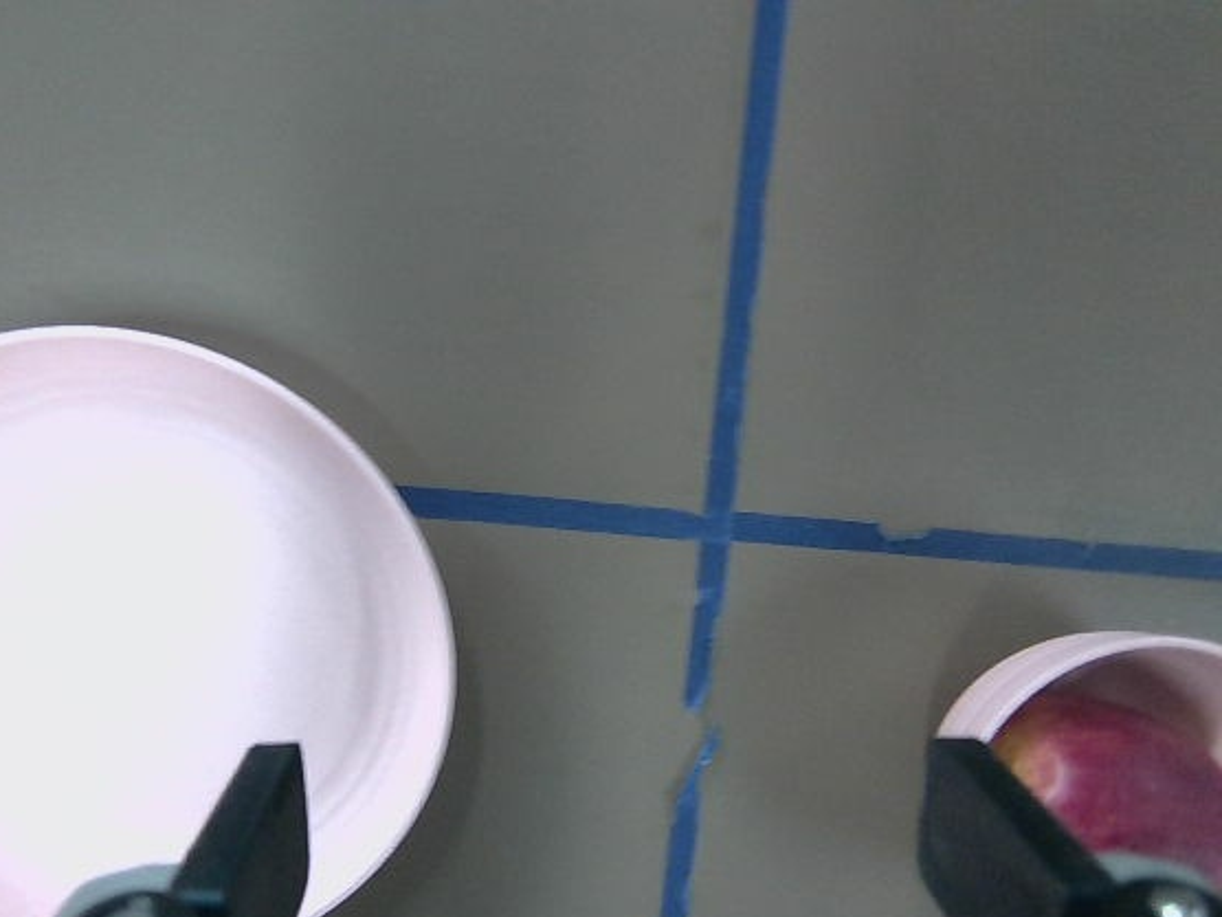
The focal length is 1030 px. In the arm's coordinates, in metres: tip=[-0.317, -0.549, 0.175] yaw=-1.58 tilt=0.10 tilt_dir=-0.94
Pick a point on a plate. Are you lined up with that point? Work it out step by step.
Plate: pixel (110, 566)
Spot straight below the gripper: (539, 566)
Offset right in the image: about -0.133 m
Offset up in the image: about 0.005 m
Image right, in the arm's axes = (cos(yaw), sin(yaw)) = (cos(-1.58), sin(-1.58)) = (-0.009, -1.000)
Image up, in the arm's axes = (-sin(yaw), cos(yaw)) = (1.000, -0.009)
Move = offset right * image right + offset up * image up = -0.133 * (-0.009, -1.000) + 0.005 * (1.000, -0.009) = (0.006, 0.133) m
Goal = tip + move = (-0.317, -0.549) + (0.006, 0.133) = (-0.311, -0.416) m
Length of the move = sqrt(0.006^2 + 0.133^2) = 0.133 m
Lined up (within 0.02 m)? 0.133 >= 0.02, so no
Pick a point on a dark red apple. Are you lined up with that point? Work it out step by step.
Dark red apple: pixel (1126, 781)
Spot straight below the gripper: (539, 566)
Offset right in the image: about 0.163 m
Offset up in the image: about -0.056 m
Image right, in the arm's axes = (cos(yaw), sin(yaw)) = (cos(-1.58), sin(-1.58)) = (-0.009, -1.000)
Image up, in the arm's axes = (-sin(yaw), cos(yaw)) = (1.000, -0.009)
Move = offset right * image right + offset up * image up = 0.163 * (-0.009, -1.000) + (-0.056) * (1.000, -0.009) = (-0.057, -0.162) m
Goal = tip + move = (-0.317, -0.549) + (-0.057, -0.162) = (-0.374, -0.711) m
Length of the move = sqrt((-0.057)^2 + (-0.162)^2) = 0.172 m
Lined up (within 0.02 m)? 0.172 >= 0.02, so no
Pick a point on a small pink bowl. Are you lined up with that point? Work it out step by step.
Small pink bowl: pixel (1165, 676)
Spot straight below the gripper: (539, 566)
Offset right in the image: about 0.198 m
Offset up in the image: about -0.037 m
Image right, in the arm's axes = (cos(yaw), sin(yaw)) = (cos(-1.58), sin(-1.58)) = (-0.009, -1.000)
Image up, in the arm's axes = (-sin(yaw), cos(yaw)) = (1.000, -0.009)
Move = offset right * image right + offset up * image up = 0.198 * (-0.009, -1.000) + (-0.037) * (1.000, -0.009) = (-0.039, -0.198) m
Goal = tip + move = (-0.317, -0.549) + (-0.039, -0.198) = (-0.356, -0.747) m
Length of the move = sqrt((-0.039)^2 + (-0.198)^2) = 0.202 m
Lined up (within 0.02 m)? 0.202 >= 0.02, so no
